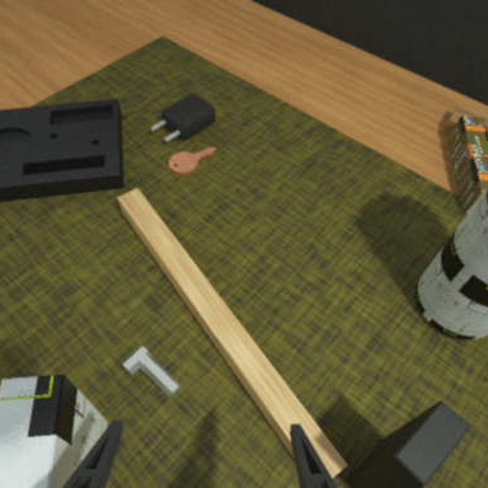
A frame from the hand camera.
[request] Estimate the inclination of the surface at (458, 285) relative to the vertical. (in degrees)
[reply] Roughly 0 deg
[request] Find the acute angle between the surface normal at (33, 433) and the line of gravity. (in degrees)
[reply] Roughly 0 deg
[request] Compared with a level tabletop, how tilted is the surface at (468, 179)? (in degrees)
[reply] Roughly 90 deg
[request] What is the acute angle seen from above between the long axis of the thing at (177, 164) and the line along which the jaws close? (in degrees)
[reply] Roughly 54 deg
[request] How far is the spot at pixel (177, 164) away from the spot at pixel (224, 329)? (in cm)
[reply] Roughly 16 cm
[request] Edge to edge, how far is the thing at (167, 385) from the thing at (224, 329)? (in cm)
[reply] Roughly 3 cm
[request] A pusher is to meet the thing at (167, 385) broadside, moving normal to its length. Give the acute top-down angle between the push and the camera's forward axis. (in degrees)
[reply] Roughly 40 deg
